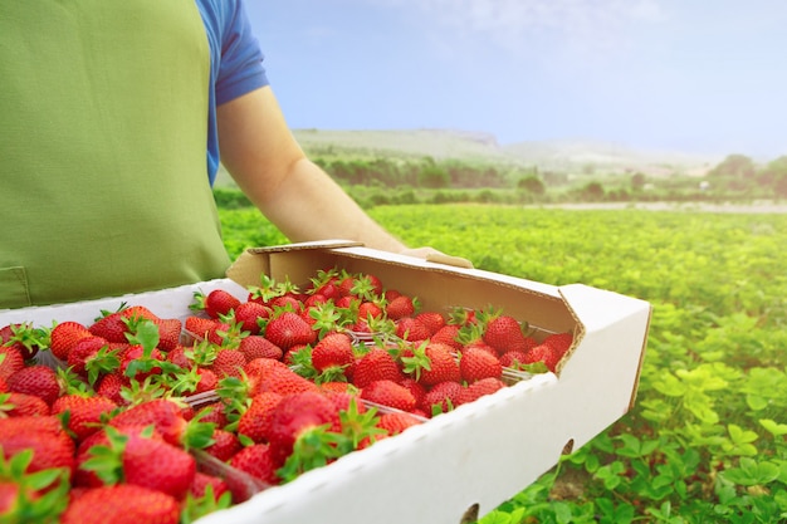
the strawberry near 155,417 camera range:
0.52 metres
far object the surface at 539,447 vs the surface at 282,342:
the surface at 282,342
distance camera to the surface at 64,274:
0.74 metres
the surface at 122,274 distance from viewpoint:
0.77 metres
